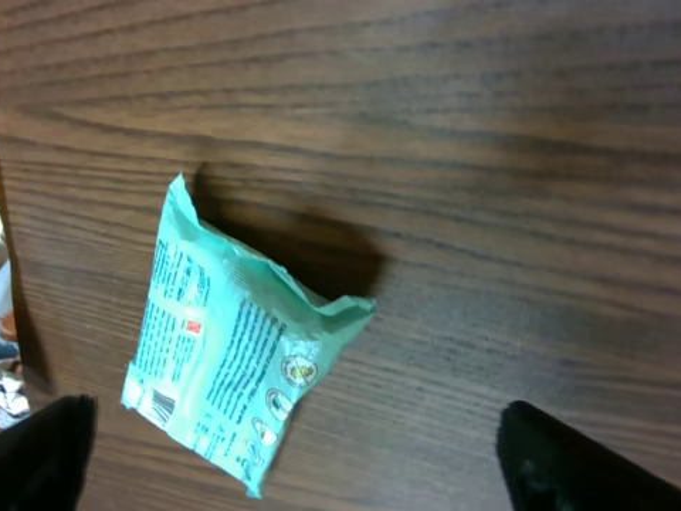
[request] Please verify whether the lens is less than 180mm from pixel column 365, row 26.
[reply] yes
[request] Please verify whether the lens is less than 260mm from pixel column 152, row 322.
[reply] yes
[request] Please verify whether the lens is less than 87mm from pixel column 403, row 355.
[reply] no
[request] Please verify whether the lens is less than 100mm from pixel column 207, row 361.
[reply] no
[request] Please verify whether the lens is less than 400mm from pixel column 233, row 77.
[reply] yes
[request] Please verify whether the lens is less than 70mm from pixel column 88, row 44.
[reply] no
